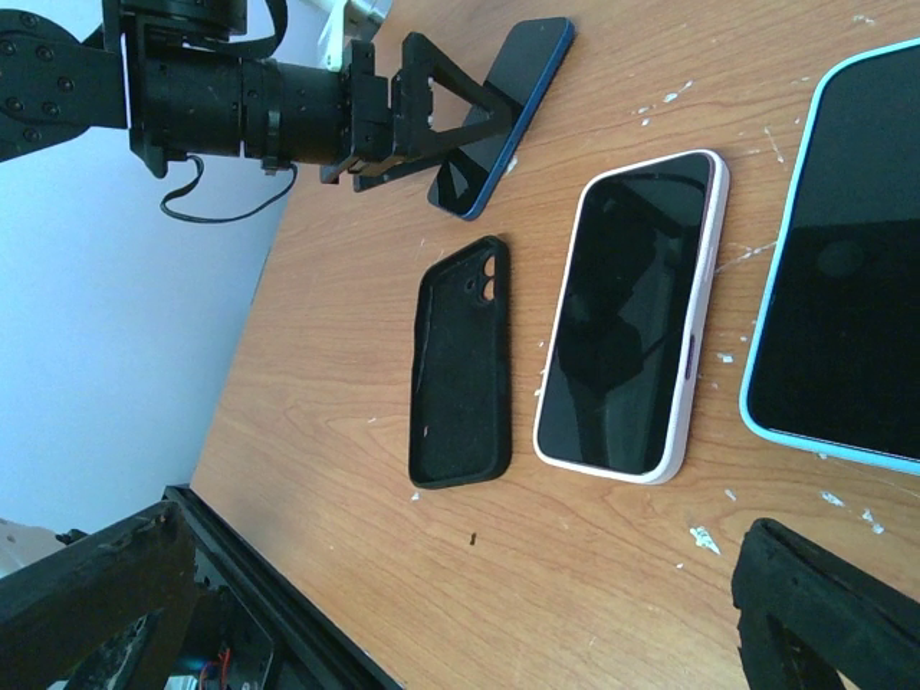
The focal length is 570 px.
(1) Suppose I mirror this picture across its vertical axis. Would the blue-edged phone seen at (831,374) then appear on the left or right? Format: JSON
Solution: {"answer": "left"}
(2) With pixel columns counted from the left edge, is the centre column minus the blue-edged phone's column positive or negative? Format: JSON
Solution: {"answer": "negative"}
